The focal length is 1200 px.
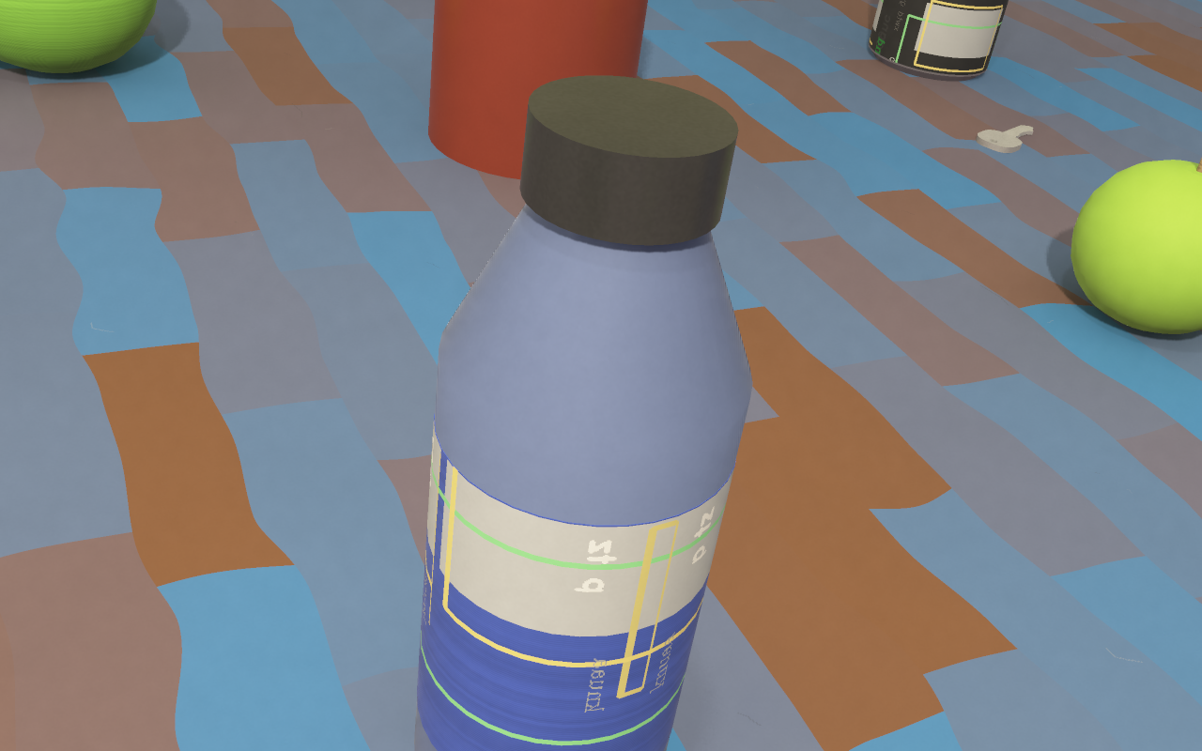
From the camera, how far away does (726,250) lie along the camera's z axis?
1.445 ft

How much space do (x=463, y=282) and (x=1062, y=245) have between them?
24.8 cm

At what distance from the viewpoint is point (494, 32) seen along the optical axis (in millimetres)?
440

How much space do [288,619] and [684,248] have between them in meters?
0.142

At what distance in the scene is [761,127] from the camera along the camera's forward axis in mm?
550

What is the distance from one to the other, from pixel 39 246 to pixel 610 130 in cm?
28.3

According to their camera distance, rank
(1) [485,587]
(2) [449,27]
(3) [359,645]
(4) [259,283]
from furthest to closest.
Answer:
(2) [449,27] → (4) [259,283] → (3) [359,645] → (1) [485,587]

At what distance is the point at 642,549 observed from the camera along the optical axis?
183 mm

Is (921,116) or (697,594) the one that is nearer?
(697,594)

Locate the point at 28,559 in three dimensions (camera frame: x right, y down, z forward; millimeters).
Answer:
(-128, 41, 268)

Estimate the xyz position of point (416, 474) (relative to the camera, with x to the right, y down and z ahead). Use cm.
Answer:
(-4.8, 2.6, 31.0)

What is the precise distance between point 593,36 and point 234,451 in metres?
0.218

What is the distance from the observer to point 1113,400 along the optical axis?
0.386 m

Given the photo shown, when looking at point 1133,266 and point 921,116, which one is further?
point 921,116

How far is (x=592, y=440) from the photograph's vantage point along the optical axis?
0.171 m

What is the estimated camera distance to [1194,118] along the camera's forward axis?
643 mm

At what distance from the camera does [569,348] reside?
16.9 cm
